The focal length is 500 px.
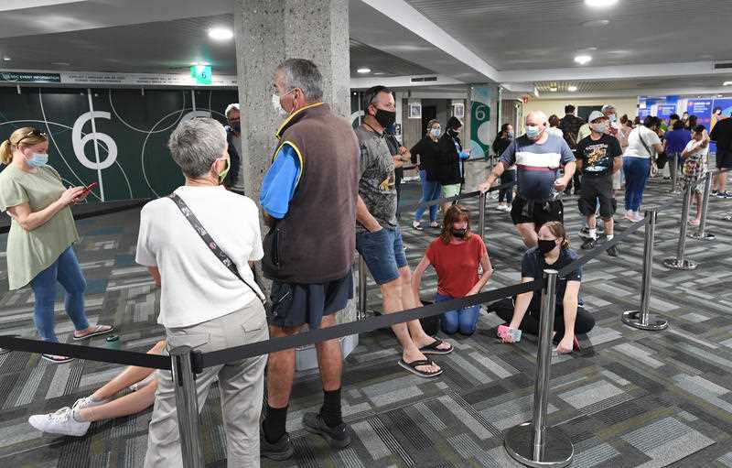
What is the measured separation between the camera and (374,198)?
2797 millimetres

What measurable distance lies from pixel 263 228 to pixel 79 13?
101 inches

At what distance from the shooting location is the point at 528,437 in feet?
7.91

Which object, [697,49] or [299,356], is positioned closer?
[299,356]

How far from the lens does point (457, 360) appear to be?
327 cm

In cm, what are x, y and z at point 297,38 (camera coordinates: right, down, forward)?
(-38, -109, 282)

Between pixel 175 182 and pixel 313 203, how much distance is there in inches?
447

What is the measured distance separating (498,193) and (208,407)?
884 cm

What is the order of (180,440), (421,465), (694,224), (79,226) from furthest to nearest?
(79,226)
(694,224)
(421,465)
(180,440)

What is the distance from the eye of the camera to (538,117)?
4.64 meters

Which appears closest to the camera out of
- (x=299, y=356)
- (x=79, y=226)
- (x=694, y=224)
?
(x=299, y=356)

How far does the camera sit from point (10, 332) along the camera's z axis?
12.9 ft

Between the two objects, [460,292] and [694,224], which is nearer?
[460,292]

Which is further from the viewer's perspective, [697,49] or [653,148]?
[697,49]

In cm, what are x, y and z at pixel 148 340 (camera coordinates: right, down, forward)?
(-161, 79, 372)

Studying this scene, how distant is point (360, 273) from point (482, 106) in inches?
378

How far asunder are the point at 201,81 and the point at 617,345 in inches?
362

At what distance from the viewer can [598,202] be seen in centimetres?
665

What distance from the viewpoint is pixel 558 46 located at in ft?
26.9

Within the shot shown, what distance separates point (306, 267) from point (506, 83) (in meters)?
11.6

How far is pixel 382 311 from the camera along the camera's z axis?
4.21m

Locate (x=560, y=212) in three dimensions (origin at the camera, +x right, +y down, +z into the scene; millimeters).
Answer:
(1882, -213, 4867)

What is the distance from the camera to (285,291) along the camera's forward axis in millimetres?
2127
